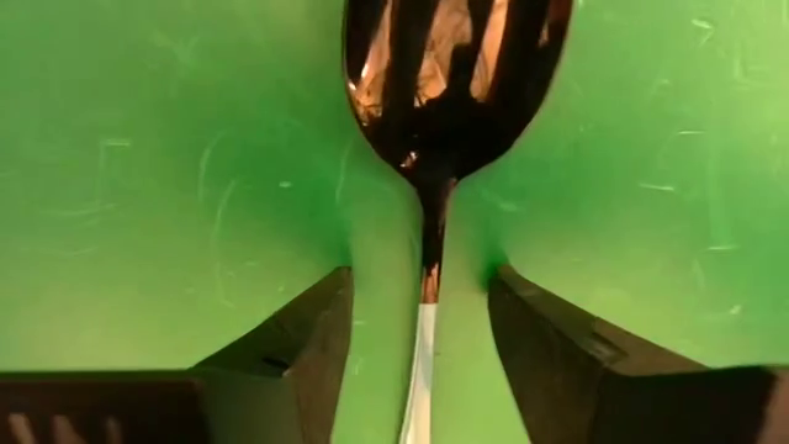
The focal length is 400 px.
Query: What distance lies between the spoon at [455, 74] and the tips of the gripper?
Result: Right now, the spoon at [455, 74] is 2.2 in from the gripper tips.
